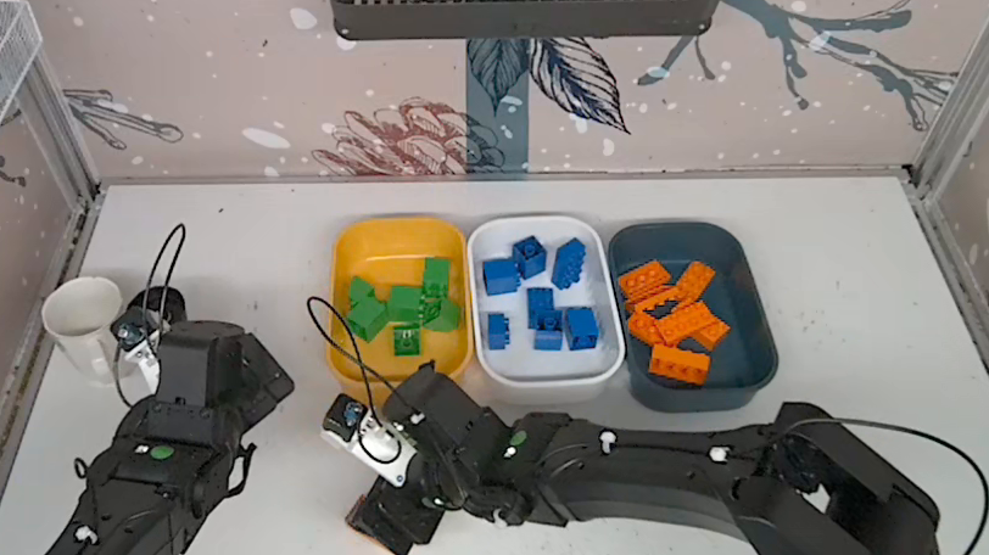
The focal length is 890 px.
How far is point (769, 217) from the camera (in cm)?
120.2
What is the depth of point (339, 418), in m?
0.791
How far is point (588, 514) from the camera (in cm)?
64.4
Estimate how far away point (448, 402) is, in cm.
71.6
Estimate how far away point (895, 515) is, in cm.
53.0
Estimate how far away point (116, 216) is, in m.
1.217
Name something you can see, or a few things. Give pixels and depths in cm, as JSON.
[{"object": "blue lego", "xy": [501, 275], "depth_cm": 111.7}, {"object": "blue lego", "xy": [582, 326], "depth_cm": 105.2}, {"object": "orange lego", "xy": [686, 365], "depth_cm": 101.7}]
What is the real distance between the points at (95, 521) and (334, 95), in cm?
73.4
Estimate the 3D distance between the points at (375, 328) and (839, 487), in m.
0.609
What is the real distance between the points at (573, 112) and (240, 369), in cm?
67.6
